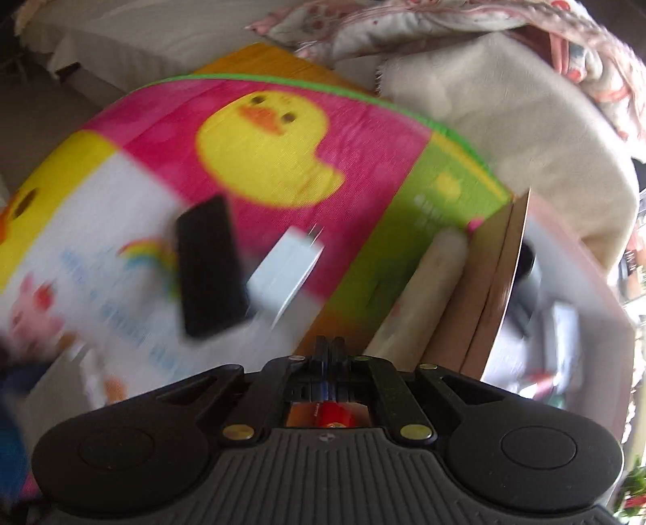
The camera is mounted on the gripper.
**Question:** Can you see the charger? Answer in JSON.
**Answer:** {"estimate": true}

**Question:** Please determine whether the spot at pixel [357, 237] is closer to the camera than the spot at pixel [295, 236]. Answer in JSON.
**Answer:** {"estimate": false}

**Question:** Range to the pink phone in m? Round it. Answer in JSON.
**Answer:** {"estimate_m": null}

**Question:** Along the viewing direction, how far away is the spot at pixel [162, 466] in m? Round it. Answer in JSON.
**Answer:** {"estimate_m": 0.04}

